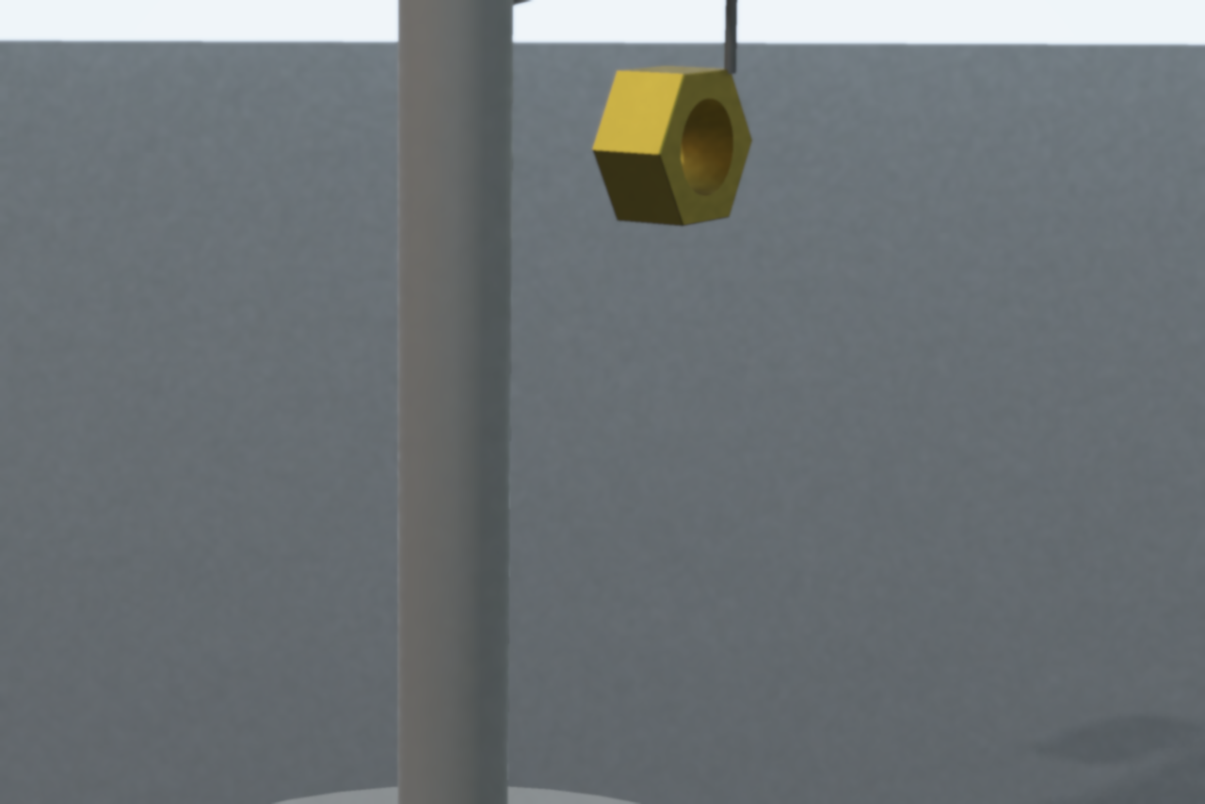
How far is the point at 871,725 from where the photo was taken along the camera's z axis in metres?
0.716

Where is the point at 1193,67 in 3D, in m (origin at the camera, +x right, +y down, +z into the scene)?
(0.882, -0.499, 4.182)

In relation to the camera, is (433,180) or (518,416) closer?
(433,180)

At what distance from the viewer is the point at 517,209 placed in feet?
6.530

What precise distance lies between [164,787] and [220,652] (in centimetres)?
12.3

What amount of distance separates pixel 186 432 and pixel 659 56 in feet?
10.734

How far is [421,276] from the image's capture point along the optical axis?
1.708ft

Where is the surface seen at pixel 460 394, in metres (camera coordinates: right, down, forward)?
(-0.026, -0.001, 0.523)

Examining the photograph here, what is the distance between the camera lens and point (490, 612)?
533 mm

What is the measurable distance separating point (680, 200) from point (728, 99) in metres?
0.027

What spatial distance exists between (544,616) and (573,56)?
11.543ft

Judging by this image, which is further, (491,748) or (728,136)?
(728,136)

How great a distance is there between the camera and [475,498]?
20.75 inches

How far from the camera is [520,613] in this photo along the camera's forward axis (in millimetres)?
828

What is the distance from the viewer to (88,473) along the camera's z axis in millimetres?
1028

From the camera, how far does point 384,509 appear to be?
971mm

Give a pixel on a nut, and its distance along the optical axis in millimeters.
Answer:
(672, 145), 584 millimeters
